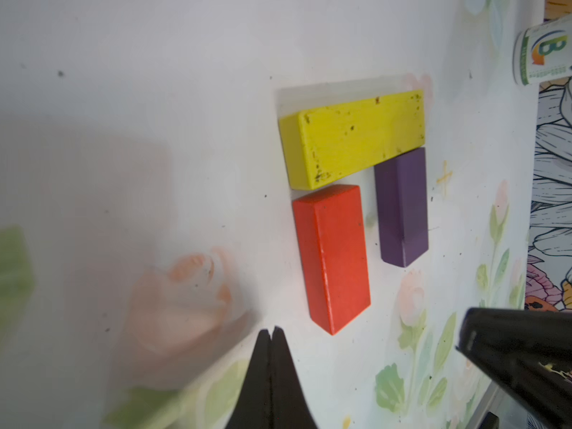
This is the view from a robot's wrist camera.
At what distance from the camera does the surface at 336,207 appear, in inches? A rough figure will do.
4 inches.
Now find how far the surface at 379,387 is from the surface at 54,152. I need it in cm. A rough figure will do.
21 centimeters or so.
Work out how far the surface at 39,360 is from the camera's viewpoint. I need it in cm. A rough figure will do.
Around 6 centimeters.
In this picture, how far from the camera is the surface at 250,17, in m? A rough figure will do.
0.09 meters from the camera.
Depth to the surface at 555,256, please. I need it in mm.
The surface at 555,256 sits about 417 millimeters away.
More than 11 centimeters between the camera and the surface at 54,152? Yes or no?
No.
